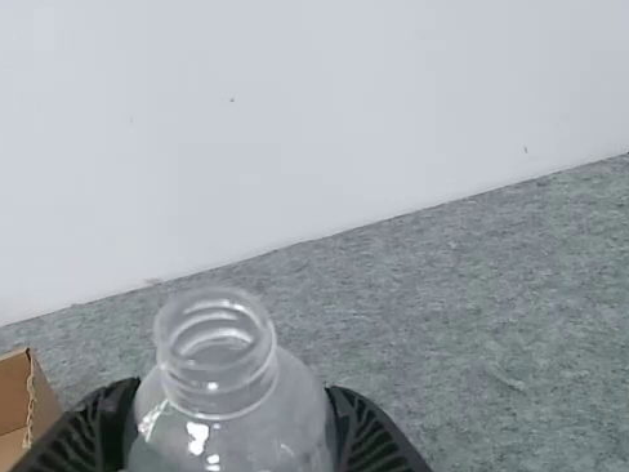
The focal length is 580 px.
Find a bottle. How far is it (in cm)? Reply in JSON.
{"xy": [230, 467], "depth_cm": 10.9}
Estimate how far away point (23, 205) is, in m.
0.45
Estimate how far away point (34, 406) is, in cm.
30.2
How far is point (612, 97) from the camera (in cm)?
47.6
